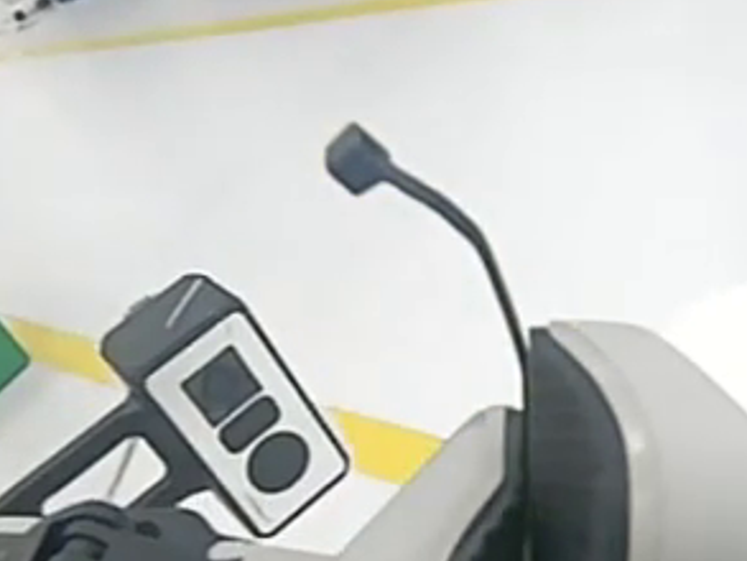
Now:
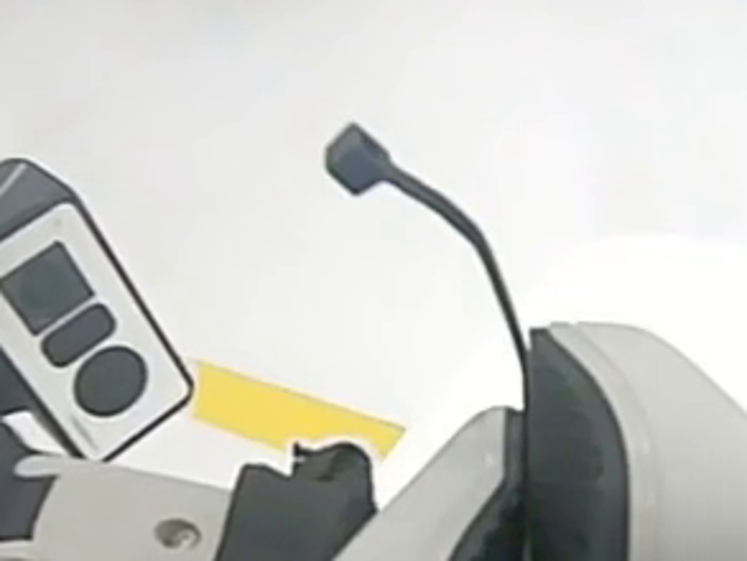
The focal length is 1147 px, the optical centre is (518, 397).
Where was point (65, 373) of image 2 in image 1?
[239, 457]
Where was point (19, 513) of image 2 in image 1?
out of view
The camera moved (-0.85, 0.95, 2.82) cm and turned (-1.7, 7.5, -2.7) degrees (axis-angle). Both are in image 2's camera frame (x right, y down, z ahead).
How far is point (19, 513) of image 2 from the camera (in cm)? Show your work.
Match in image 1: out of view, so can't triangulate
Depth by eye ≈ 16.2 cm
